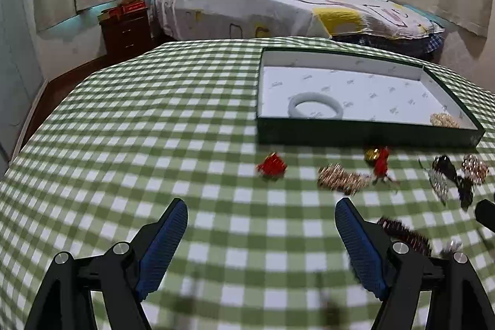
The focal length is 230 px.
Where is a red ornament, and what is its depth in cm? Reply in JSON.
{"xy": [273, 166], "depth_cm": 20.5}
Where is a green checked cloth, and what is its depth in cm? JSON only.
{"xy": [260, 299], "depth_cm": 12.8}
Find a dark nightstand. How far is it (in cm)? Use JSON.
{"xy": [126, 35], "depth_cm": 163.8}
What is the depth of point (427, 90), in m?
0.353
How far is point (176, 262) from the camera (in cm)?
14.5
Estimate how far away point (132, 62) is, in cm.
44.2
